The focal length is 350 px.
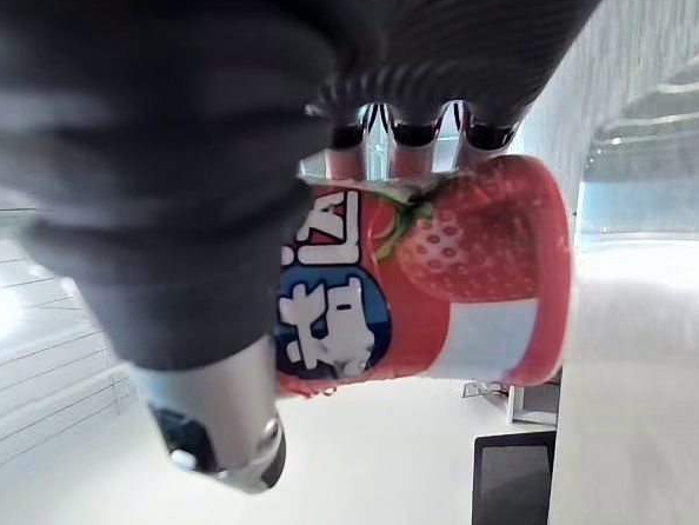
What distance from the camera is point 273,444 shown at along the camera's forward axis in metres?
0.076

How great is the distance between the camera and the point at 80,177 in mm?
44

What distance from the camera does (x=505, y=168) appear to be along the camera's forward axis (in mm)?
91

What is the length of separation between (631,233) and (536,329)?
1.178 feet

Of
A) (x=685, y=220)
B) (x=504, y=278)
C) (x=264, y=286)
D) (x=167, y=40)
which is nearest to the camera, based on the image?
(x=167, y=40)

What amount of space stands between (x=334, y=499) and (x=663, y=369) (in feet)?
5.367

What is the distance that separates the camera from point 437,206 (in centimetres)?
8.9

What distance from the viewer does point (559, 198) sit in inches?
3.43

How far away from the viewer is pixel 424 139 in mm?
128

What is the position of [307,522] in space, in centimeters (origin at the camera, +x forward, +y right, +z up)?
(146.1, -17.7, -110.0)

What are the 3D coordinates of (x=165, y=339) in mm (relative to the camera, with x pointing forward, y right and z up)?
(57, -30, -13)

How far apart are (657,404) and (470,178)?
308mm

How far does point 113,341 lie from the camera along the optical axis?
59 millimetres

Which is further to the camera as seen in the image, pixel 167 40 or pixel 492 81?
pixel 492 81

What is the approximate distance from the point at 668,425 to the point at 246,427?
1.068 feet

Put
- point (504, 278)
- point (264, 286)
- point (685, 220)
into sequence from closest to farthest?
point (264, 286)
point (504, 278)
point (685, 220)

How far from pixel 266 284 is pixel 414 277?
0.039 m

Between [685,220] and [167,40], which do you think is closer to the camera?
[167,40]

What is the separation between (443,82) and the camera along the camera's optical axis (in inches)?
3.00

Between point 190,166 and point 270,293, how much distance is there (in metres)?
0.025

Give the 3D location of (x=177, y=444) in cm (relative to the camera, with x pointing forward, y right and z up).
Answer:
(6.8, -3.4, -3.6)

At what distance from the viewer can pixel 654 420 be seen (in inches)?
10.79

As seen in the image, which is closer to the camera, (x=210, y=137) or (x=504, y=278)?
(x=210, y=137)
